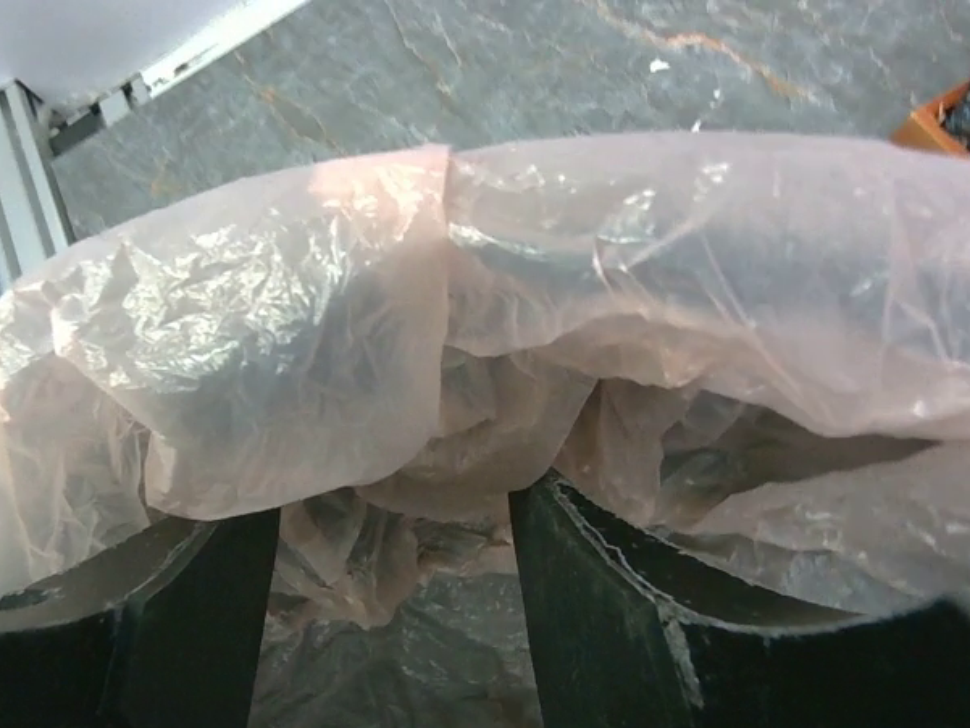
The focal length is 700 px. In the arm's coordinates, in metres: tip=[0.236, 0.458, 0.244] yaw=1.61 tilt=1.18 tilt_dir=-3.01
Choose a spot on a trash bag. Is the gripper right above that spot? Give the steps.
Trash bag: at (748, 323)
Going straight down, the gripper lands at: (392, 468)
Gap right in the image ≈ 0.062 m
Gap up in the image ≈ 0.010 m
Image right, in the arm's axes = (cos(yaw), sin(yaw)) = (cos(1.61), sin(1.61)) = (-0.039, 0.999)
Image up, in the arm's axes = (-sin(yaw), cos(yaw)) = (-0.999, -0.039)
Move = gap right × image right + gap up × image up = 0.062 × (-0.039, 0.999) + 0.010 × (-0.999, -0.039) = (-0.012, 0.062) m
New position = tip + move = (0.236, 0.458) + (-0.012, 0.062) = (0.224, 0.520) m
Distance to move = √((-0.012)² + 0.062²) = 0.063 m
Lined up (within 0.02 m)? 0.063 ≥ 0.02, so no
